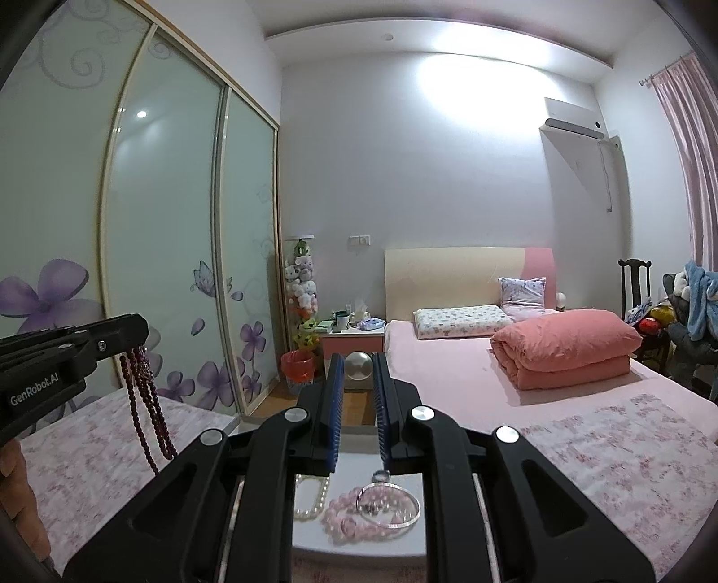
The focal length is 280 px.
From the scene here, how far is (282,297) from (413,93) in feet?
7.197

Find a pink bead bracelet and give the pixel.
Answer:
(346, 516)

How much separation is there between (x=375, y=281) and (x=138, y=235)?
67.83 inches

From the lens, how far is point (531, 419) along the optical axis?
2.512 ft

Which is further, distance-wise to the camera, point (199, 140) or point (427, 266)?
point (427, 266)

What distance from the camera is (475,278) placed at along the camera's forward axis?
2027 mm

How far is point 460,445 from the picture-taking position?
2.45 inches

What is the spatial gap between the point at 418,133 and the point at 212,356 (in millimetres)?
2260

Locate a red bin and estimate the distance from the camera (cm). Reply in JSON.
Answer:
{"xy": [297, 366], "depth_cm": 189.0}

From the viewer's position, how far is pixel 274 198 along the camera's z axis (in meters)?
2.200

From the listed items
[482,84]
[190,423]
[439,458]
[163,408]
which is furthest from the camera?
[482,84]

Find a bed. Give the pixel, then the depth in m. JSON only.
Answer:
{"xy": [449, 372], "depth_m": 1.226}

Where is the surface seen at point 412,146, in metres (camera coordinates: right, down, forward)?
(0.444, -1.209, 2.061)

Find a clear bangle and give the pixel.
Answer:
(391,505)

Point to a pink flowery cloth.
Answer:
(628, 453)

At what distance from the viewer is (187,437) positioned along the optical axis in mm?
339

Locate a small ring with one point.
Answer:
[380,476]

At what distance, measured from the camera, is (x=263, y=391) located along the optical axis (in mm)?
1867

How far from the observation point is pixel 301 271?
2087 millimetres

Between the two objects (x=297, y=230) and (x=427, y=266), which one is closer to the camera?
(x=427, y=266)

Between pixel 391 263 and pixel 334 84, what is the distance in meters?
1.805

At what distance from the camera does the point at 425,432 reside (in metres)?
0.071

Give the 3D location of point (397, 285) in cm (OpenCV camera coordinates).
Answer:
(29.7, -4.1, 213.2)
